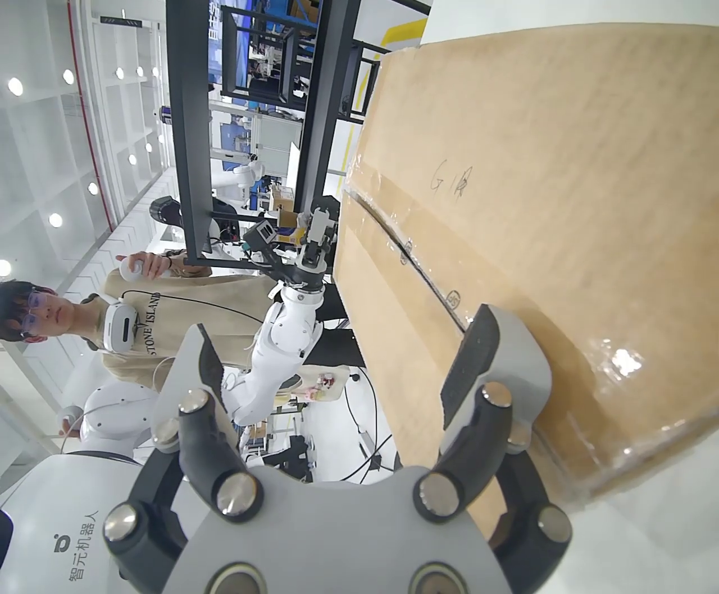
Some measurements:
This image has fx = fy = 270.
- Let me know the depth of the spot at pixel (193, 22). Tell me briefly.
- 20.4 inches, roughly.
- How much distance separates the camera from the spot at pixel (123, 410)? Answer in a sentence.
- I'd say 18.0 inches.
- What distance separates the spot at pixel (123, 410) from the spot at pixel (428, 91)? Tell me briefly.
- 24.7 inches or so.
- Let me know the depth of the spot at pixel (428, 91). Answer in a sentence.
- That's 6.3 inches.
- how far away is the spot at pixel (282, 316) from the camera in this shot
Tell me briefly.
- Around 19.8 inches.
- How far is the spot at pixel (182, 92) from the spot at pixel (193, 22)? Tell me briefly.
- About 6.6 inches, straight-line.
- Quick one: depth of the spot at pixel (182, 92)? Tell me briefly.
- Close to 20.5 inches.
